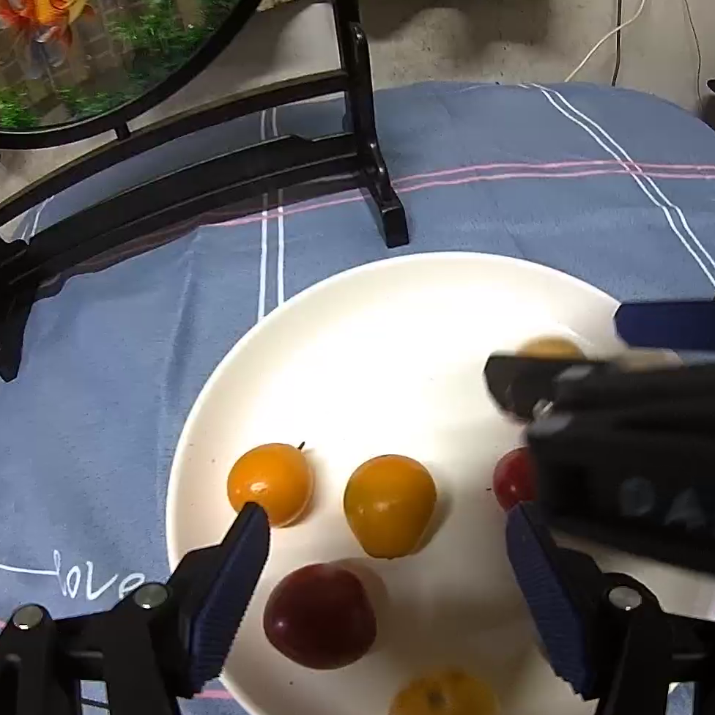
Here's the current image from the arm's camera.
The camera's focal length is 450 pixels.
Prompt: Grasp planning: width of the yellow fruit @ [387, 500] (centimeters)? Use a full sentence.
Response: The physical width of the yellow fruit @ [387, 500] comes out to 4 cm.

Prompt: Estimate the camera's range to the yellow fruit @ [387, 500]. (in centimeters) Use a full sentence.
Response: In camera coordinates, the yellow fruit @ [387, 500] has a depth of 17 cm.

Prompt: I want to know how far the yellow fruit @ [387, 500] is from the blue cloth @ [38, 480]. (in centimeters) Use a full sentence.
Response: distance from the yellow fruit @ [387, 500] to the blue cloth @ [38, 480] is roughly 23 cm

